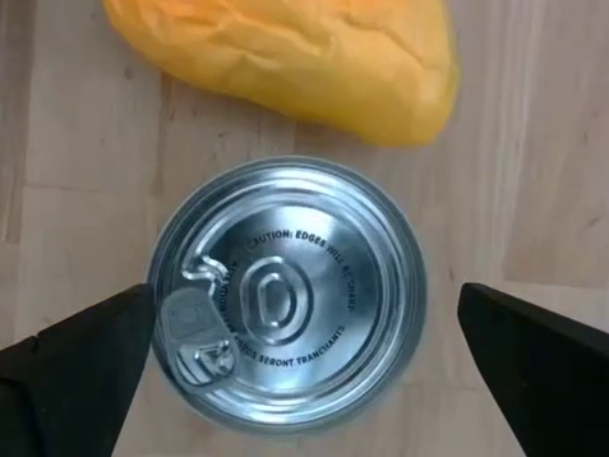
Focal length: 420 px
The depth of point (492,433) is 18.2 centimeters.
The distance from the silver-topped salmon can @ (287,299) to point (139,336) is 4.6 centimeters.
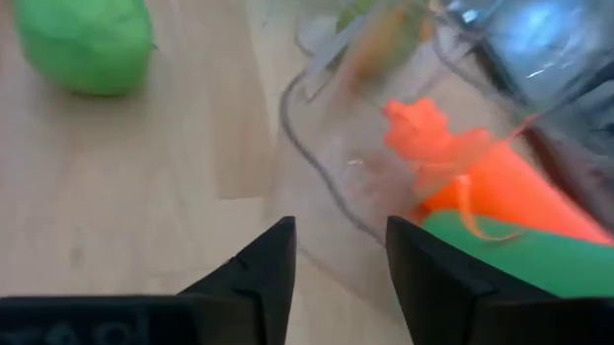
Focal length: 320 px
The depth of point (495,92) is 39.5 centimeters.
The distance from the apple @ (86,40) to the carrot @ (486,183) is 26.4 centimeters.
